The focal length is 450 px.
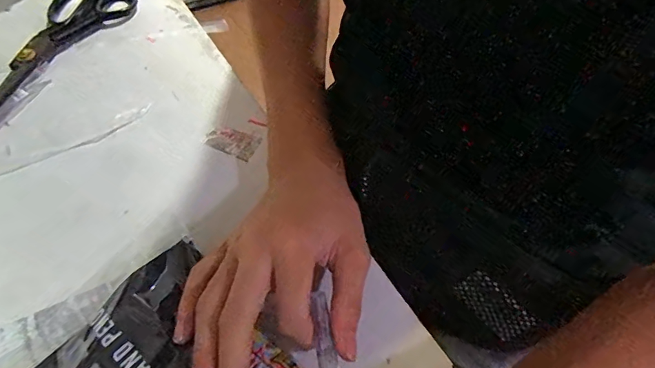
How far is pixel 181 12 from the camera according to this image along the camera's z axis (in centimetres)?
46.5

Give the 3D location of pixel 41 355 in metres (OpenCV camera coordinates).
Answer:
(-0.175, 0.104, 0.273)

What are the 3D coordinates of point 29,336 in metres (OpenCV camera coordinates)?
(-0.187, 0.095, 0.280)

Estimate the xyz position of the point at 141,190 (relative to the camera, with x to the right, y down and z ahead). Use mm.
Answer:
(-145, 5, 348)

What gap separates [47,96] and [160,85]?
0.314 ft

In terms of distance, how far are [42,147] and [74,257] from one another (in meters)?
0.11

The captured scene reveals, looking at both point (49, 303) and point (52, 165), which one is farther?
point (52, 165)

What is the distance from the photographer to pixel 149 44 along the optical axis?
1.442 feet

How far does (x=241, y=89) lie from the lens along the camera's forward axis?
40.7 centimetres

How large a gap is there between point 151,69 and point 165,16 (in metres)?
0.08

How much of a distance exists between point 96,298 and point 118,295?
0.04m

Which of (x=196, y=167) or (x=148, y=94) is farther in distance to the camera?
(x=148, y=94)

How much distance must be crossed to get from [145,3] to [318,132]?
0.28m

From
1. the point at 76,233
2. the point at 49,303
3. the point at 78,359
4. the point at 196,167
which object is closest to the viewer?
the point at 78,359

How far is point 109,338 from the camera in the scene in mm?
253

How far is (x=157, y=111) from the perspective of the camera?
0.39m

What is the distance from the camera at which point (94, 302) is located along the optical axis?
297 mm

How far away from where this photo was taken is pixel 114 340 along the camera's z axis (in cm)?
25.2

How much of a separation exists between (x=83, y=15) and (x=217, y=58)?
5.54 inches

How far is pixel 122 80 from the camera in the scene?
16.01 inches

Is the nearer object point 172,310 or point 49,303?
point 172,310

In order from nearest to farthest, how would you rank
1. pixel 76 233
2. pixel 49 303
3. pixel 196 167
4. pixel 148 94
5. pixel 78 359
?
pixel 78 359, pixel 49 303, pixel 76 233, pixel 196 167, pixel 148 94

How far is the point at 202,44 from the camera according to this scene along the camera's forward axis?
44.0 cm
